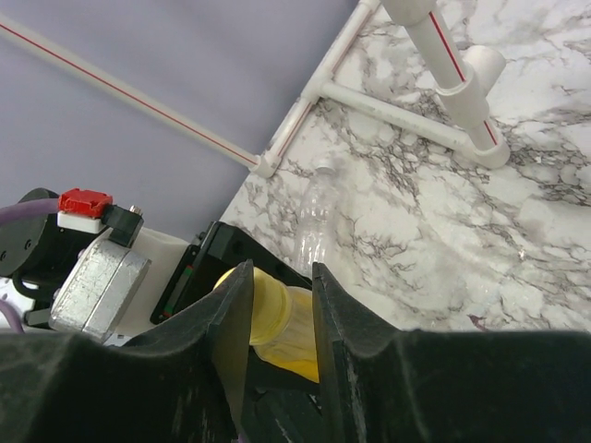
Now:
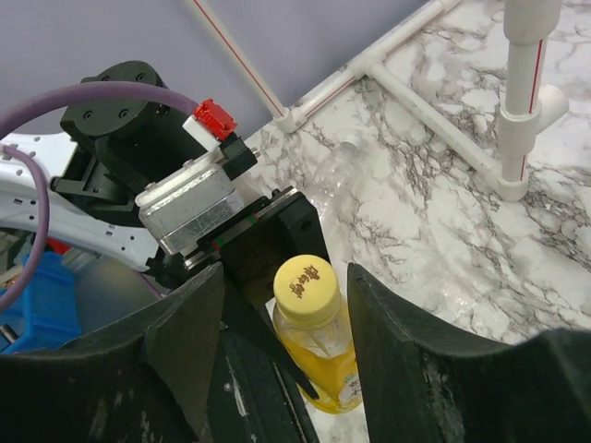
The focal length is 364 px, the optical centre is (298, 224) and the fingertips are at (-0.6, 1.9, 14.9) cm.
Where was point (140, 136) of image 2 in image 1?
[54, 256]
